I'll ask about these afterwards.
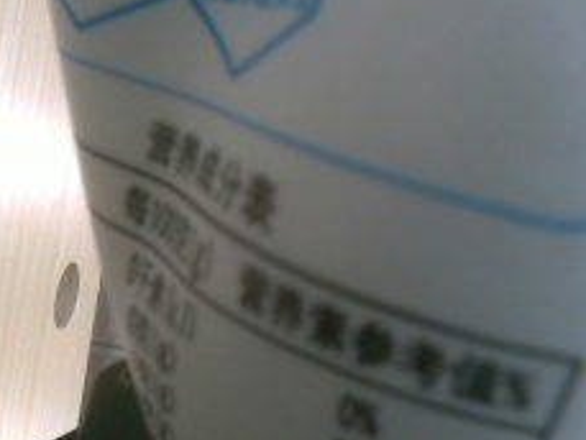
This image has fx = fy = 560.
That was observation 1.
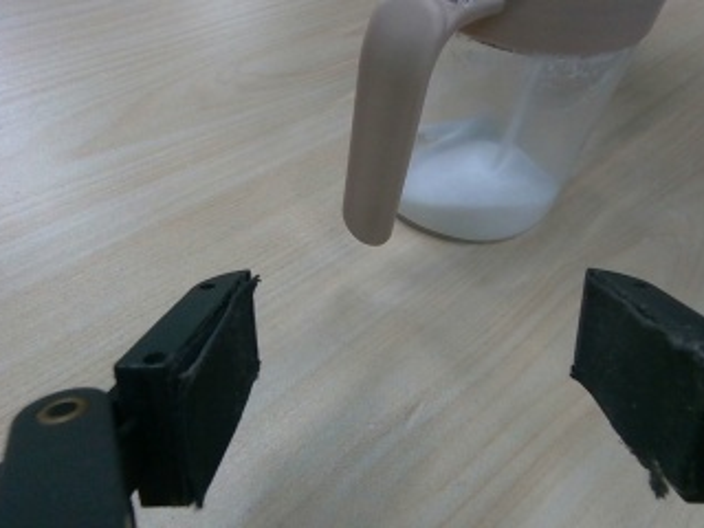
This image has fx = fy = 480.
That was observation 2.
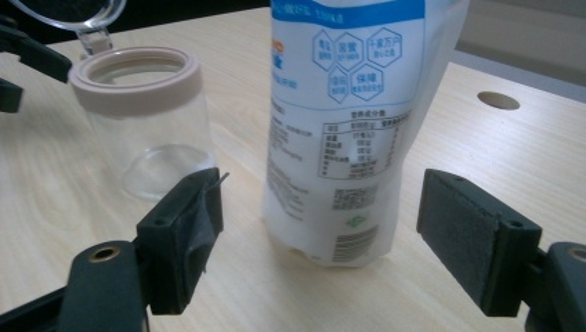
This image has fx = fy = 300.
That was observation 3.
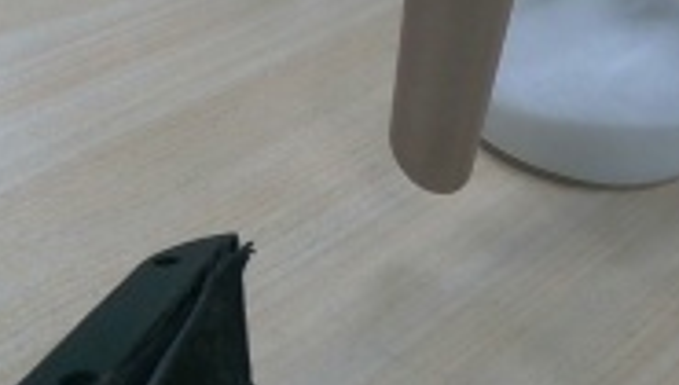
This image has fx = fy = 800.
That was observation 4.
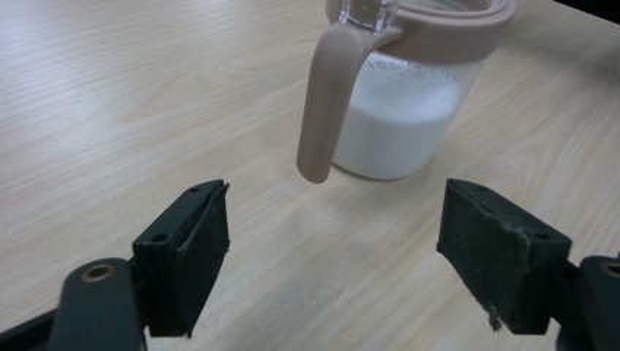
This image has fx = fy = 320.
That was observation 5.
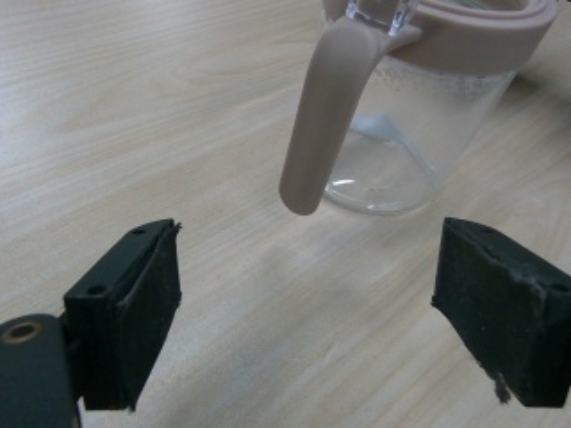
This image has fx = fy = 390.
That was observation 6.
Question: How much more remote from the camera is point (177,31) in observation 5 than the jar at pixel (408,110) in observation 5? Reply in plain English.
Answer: Close to 12 cm.

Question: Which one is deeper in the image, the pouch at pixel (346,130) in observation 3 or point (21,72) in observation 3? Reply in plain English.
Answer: Point (21,72) in observation 3, it's more distant.

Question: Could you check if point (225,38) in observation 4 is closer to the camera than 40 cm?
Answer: yes

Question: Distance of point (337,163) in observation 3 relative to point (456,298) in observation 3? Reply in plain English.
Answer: They're about 13 cm apart.

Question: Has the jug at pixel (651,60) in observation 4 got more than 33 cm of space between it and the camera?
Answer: no

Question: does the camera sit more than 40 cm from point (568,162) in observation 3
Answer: no

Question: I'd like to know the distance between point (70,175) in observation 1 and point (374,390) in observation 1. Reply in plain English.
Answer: The distance is about 34 cm.

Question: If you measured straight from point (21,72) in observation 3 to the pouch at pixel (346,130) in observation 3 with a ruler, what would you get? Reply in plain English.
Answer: Best guess: 48 cm.

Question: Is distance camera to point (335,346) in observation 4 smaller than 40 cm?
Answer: yes

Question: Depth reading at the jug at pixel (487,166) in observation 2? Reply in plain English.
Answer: Roughly 15 cm.

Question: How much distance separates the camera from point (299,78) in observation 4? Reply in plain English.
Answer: Approximately 20 cm.

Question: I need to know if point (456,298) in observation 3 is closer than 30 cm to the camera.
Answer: yes

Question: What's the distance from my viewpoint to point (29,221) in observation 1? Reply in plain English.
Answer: Around 30 cm.

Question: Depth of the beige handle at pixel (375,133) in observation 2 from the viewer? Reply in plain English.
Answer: The beige handle at pixel (375,133) in observation 2 sits about 12 cm away.

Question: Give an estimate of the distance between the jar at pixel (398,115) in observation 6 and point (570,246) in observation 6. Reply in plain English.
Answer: The distance is about 12 cm.

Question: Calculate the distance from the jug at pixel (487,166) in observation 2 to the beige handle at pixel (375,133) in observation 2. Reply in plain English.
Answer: Just about 5 cm.

